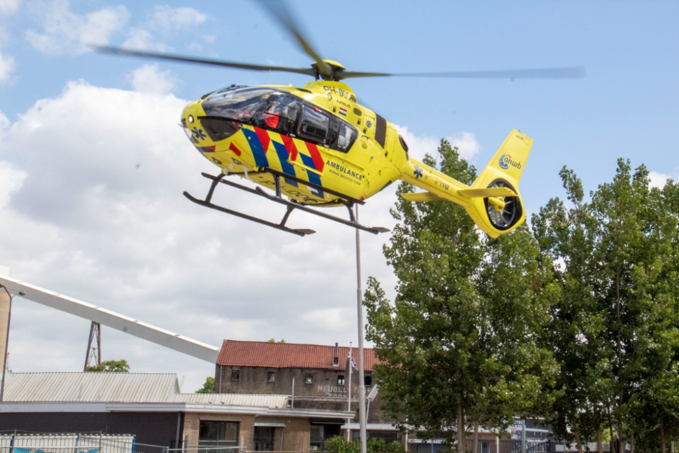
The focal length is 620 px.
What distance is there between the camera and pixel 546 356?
24.1 meters

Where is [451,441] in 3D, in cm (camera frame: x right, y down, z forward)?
(447, 853, 2473)

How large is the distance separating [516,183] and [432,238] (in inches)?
189

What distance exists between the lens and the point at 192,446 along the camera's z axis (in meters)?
26.1

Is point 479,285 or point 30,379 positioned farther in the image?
point 30,379

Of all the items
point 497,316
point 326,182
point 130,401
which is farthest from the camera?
point 130,401

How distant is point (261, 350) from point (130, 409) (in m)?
19.7

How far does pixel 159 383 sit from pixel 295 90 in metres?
24.7

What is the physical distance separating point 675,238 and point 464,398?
1208 cm

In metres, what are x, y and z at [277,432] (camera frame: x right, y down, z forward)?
(-3.41, 11.29, 34.16)

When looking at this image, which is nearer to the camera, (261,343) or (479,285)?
(479,285)

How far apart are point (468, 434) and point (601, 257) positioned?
9.56 m

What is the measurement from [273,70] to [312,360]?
3420 centimetres

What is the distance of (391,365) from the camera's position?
24.2 metres

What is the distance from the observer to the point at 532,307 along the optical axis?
78.9 ft

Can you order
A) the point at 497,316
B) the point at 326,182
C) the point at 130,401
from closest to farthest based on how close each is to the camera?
the point at 326,182 < the point at 497,316 < the point at 130,401

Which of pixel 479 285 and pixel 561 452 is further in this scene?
pixel 561 452

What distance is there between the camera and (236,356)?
1788 inches

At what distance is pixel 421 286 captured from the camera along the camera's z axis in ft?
79.1

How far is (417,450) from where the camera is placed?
127 ft

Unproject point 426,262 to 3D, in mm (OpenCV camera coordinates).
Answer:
(3362, 1387, 23984)

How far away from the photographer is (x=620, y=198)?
2736 centimetres

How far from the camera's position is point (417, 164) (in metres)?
16.4
